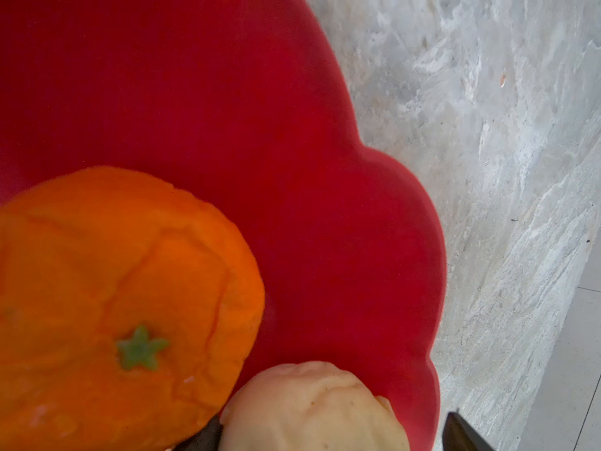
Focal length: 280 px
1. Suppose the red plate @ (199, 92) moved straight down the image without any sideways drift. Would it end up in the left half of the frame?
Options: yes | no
yes
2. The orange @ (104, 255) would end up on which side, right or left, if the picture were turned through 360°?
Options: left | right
left
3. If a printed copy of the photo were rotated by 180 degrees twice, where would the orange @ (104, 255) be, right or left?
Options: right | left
left
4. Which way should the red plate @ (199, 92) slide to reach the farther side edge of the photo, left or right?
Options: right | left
right
